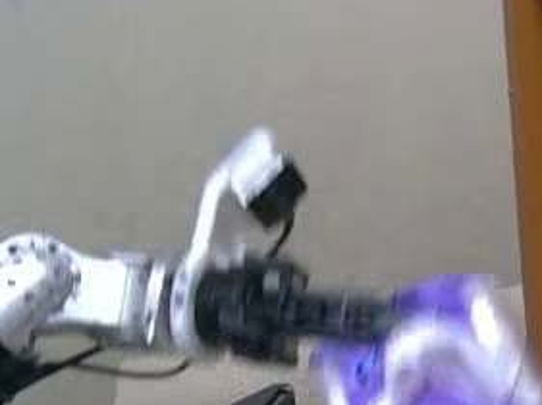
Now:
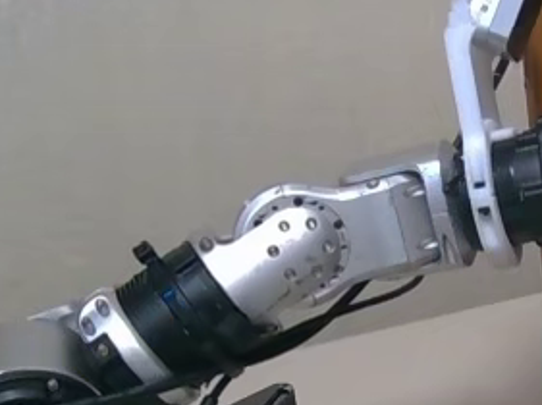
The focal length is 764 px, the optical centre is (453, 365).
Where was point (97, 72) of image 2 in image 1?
[99, 43]
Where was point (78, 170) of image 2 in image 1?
[78, 141]
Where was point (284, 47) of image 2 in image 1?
[287, 23]
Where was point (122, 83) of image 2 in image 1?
[124, 56]
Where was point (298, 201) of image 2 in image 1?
moved
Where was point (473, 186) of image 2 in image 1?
moved
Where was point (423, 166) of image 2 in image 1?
moved
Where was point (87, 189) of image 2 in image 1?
[87, 161]
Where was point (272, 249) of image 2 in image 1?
moved
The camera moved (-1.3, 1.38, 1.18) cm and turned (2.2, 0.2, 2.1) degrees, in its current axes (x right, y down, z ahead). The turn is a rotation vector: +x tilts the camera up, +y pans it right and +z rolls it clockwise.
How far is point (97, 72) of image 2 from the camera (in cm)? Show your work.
Same point in image 1: (99, 43)
Lens distortion: too large to triangulate
Depth ≈ 82.2 cm
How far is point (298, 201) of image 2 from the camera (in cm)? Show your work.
Same point in image 1: it moved, so can't triangulate
Depth ≈ 33.5 cm
